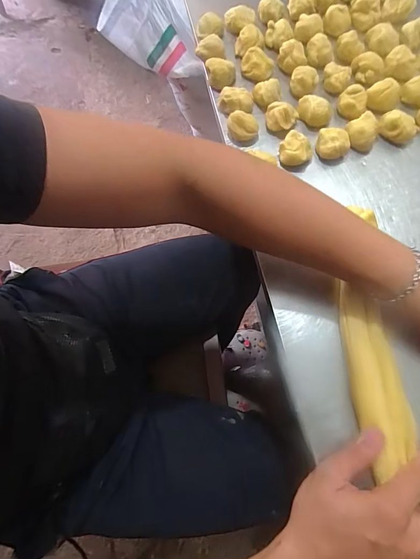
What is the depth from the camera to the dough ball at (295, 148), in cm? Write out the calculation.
Opposite edges: (294, 129), (294, 168)
Real size parallel to the image plane ≈ 5.0 cm
Size in pixels = 168 − 129 = 39 px
Focal length ≈ 330 px
Distance from the camera = focal length × real size ÷ size in pixels = 330 × 5.0 ÷ 39 = 42.3 cm
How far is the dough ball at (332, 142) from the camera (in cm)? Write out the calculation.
Opposite edges: (315, 144), (350, 144)
Real size parallel to the image plane ≈ 4.6 cm
Size in pixels = 350 − 315 = 35 px
Distance from the camera = focal length × real size ÷ size in pixels = 330 × 4.6 ÷ 35 = 43.4 cm
